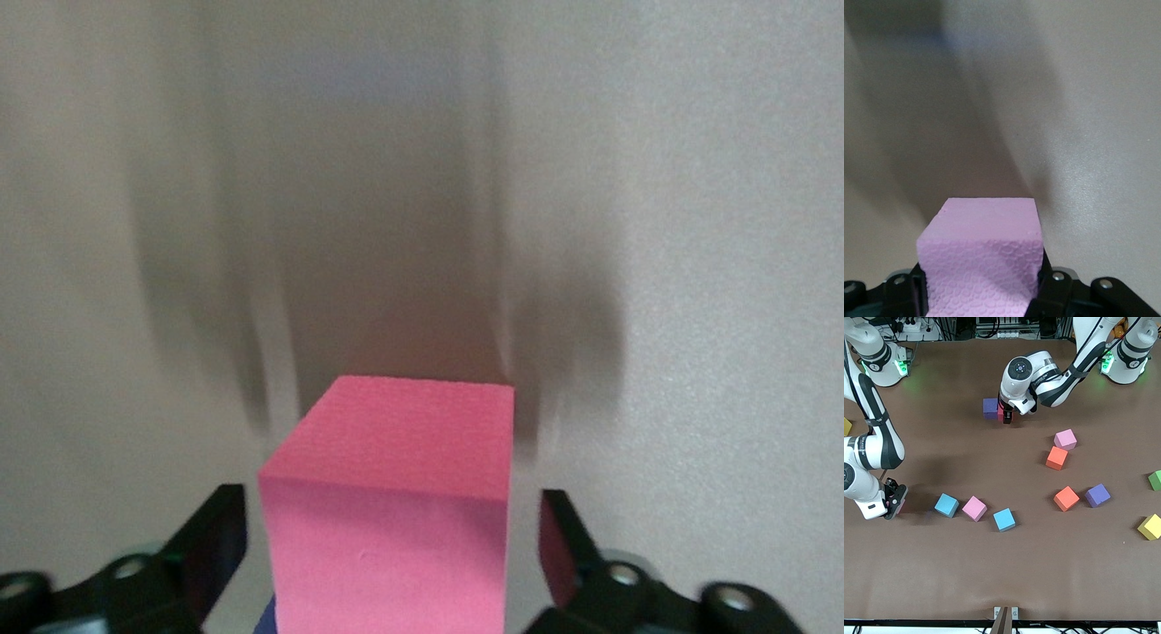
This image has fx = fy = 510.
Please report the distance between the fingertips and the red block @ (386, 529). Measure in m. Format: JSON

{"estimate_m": 0.050}

